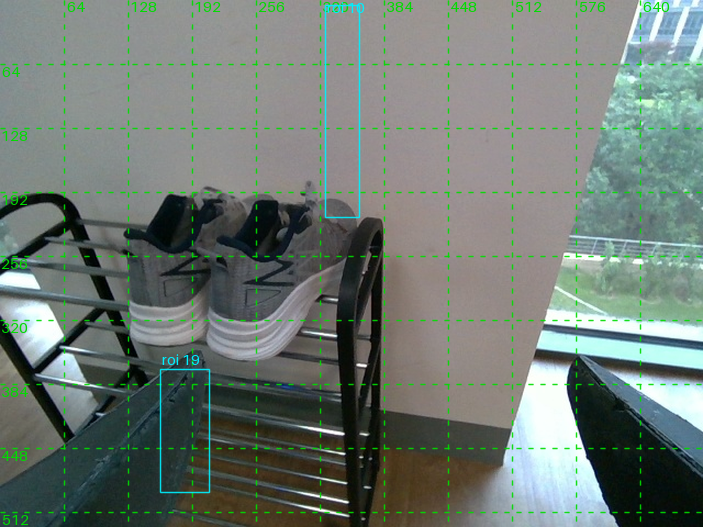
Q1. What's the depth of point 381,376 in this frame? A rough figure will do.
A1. about 77 centimeters

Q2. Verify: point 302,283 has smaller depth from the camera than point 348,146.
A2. yes

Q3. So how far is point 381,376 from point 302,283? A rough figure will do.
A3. about 40 centimeters

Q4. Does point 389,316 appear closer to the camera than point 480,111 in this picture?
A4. no

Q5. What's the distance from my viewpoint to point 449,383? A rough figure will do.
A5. about 75 centimeters

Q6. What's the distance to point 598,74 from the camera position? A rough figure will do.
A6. about 45 centimeters

